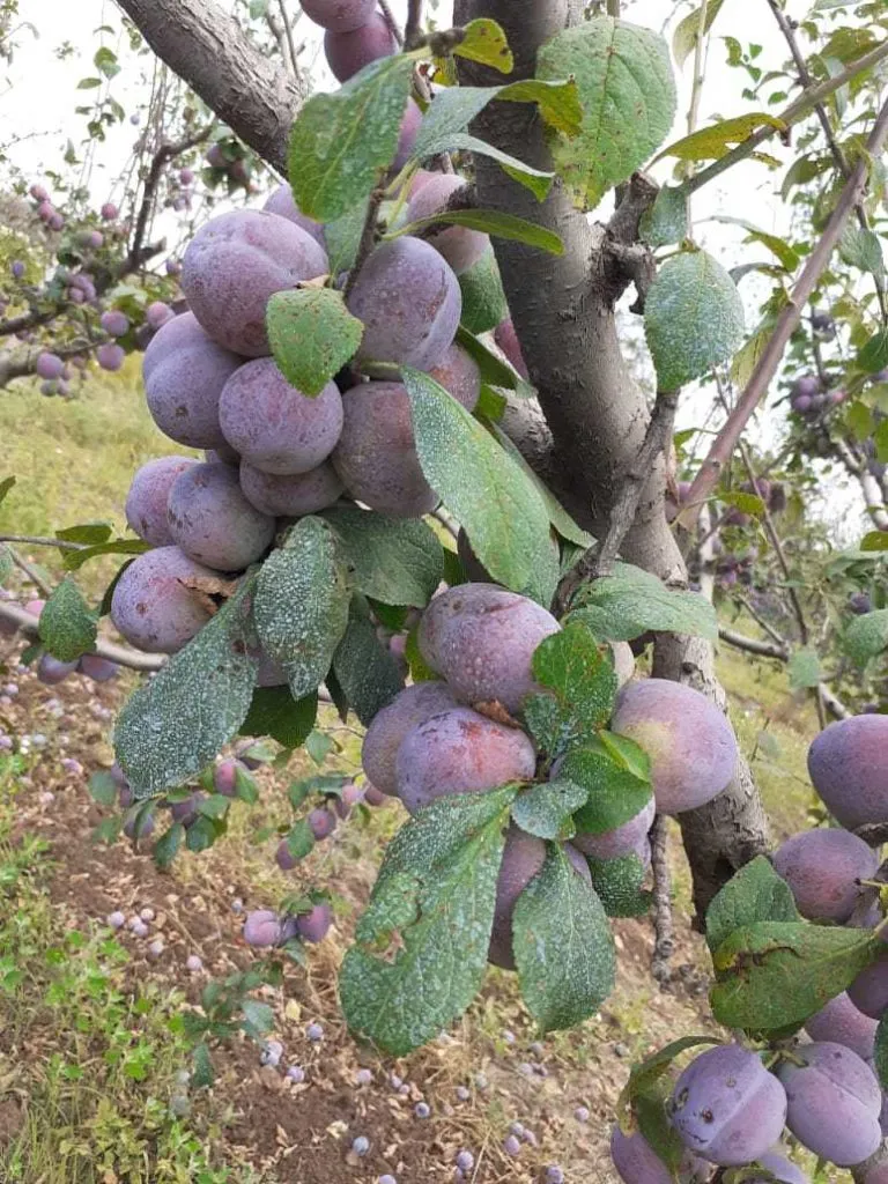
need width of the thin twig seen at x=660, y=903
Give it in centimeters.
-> 0.6 centimetres
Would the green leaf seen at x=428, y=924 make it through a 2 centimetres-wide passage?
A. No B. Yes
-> A
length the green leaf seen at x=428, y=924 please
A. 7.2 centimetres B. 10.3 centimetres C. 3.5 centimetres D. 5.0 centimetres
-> A
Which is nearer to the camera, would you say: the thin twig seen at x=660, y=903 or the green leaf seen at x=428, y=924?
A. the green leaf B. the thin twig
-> A
